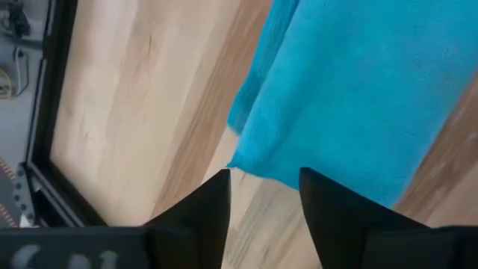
What move in the plane at right angles to the fingers makes the tool tip face the towel at (366, 63) head-on?
2.3 inches right / 1.9 inches up
if the hand moves 0.8 inches straight ahead, does it still fall short of the towel at (366, 63)
Answer yes or no.
Yes
